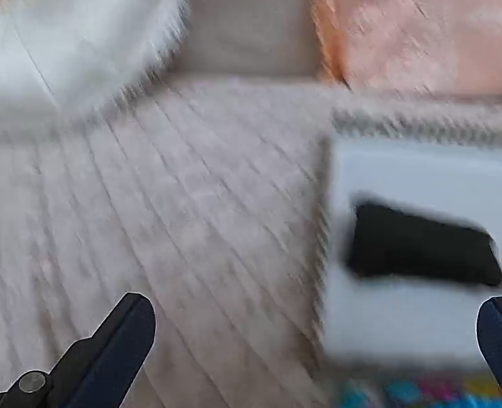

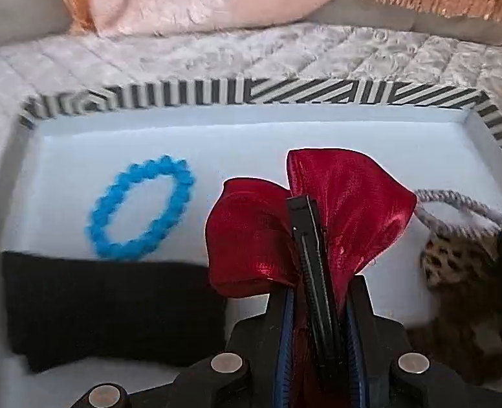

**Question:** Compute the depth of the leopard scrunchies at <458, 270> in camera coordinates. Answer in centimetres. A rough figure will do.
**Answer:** 18

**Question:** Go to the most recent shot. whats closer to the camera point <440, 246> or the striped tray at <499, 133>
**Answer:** point <440, 246>

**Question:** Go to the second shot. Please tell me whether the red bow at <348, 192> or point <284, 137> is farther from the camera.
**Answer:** point <284, 137>

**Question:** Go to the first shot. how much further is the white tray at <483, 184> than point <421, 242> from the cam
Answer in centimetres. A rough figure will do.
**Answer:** 8

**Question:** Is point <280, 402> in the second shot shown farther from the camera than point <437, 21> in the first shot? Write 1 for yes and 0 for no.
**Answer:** 0

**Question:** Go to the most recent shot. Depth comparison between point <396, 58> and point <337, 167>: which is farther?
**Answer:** point <396, 58>

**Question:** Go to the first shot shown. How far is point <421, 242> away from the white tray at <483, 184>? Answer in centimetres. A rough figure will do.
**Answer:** 14

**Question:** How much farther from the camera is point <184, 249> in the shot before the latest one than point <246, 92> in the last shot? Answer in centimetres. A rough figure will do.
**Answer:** 4

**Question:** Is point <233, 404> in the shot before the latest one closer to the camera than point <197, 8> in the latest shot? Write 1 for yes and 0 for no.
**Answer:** 1

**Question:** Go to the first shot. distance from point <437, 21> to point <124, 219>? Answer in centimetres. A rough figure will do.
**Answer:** 39

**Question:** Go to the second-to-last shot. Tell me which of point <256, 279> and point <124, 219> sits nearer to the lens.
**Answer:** point <256, 279>

